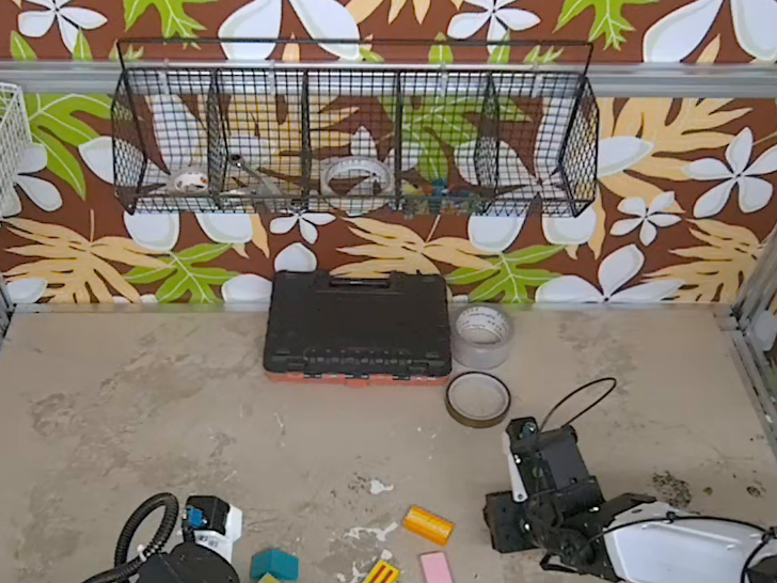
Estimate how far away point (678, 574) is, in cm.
61.7
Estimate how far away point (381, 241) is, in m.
1.162
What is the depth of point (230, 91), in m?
0.947
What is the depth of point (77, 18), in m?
0.906
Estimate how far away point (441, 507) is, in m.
0.991
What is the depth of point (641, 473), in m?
1.048
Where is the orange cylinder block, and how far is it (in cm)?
(429, 525), 98.0 cm
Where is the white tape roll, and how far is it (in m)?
(355, 177), 1.008 m
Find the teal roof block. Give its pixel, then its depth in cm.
(285, 566), 95.4 cm
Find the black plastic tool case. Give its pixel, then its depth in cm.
(320, 329), 115.2 cm
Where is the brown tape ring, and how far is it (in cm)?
(475, 397), 111.4 cm
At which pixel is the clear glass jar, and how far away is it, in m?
(482, 335), 1.183 m
